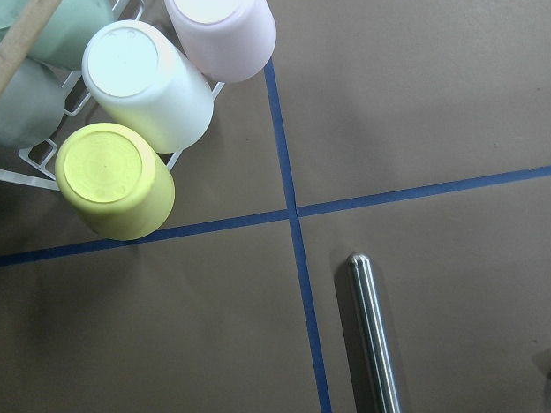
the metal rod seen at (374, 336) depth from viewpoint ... 0.369 meters
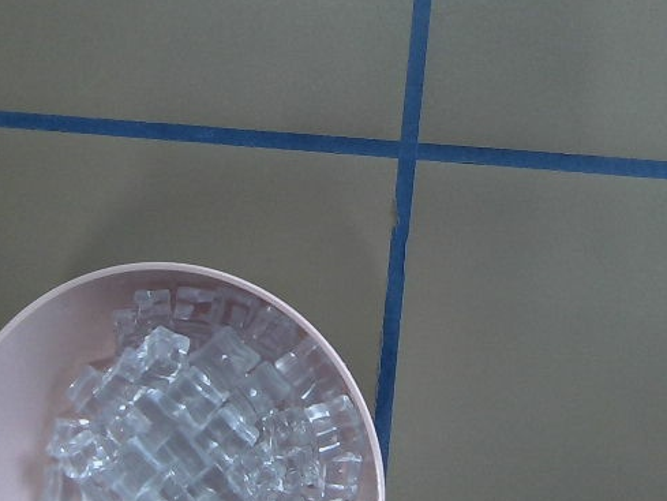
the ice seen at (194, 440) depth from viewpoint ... 0.321 meters
